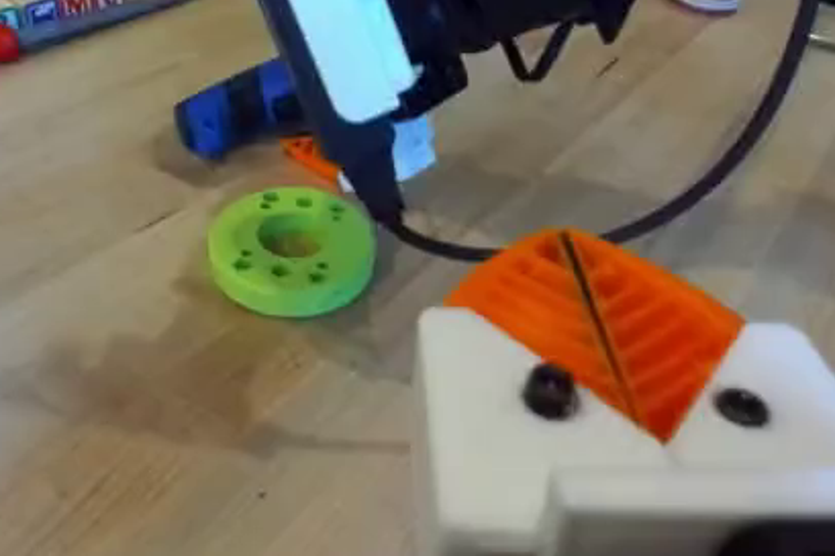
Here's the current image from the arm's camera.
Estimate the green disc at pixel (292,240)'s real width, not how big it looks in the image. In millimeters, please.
86
